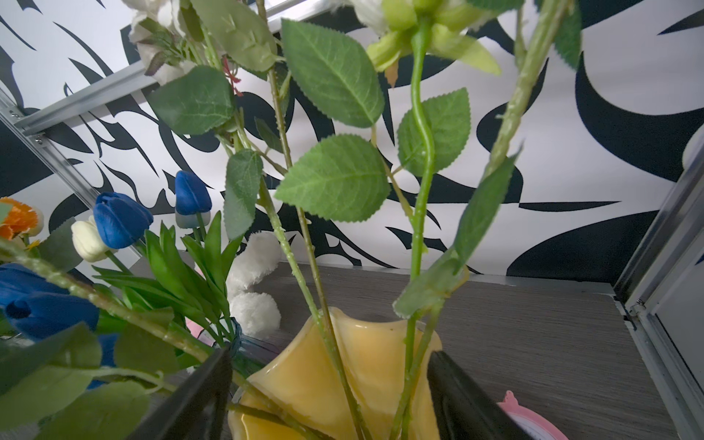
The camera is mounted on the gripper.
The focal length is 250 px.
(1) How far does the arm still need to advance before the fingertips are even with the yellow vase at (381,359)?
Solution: Still 50 millimeters.
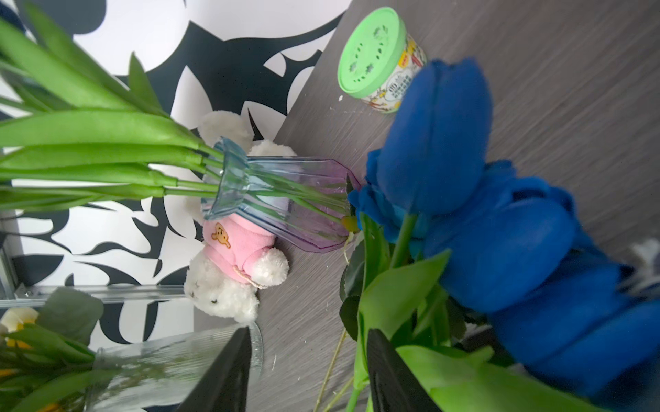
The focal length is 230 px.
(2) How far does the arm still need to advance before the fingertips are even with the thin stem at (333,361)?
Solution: Still 87 millimeters.
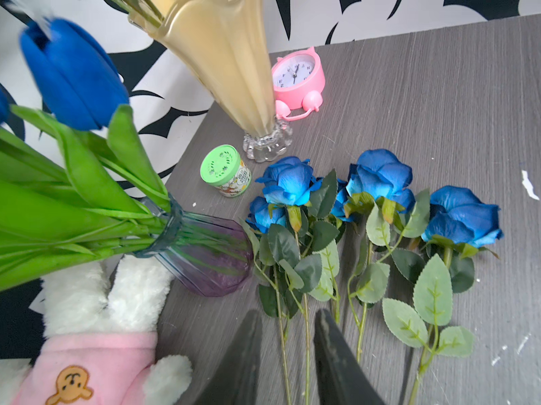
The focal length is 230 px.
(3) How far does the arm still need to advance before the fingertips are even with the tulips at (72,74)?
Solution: Still 42 millimeters.
